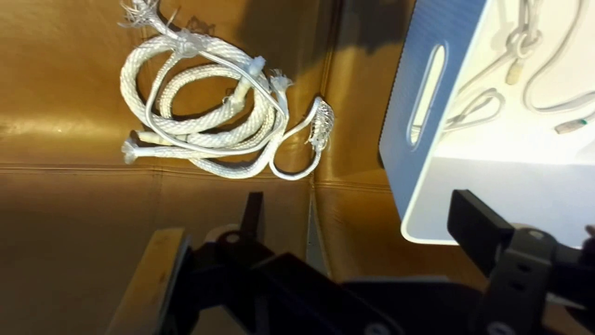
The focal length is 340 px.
1. The point at column 531, row 77 — depth? (in mm) Tell me briefly.
About 429 mm.
2. how far away is the point at column 201, row 122 from the camera in this shot
(in mm) Tell me briefly.
The point at column 201, row 122 sits about 427 mm away.
3. Work out how far the point at column 532, row 221 is from the camera's viewpoint. (in mm) Tell me briefly.
Looks like 430 mm.
4. i need the depth for the point at column 350, row 50
(in mm) Tell me briefly.
That's 390 mm.
5. What distance separates the point at column 532, row 221 from the point at column 200, row 49? (in mm) Tell me briefly.
Close to 452 mm.
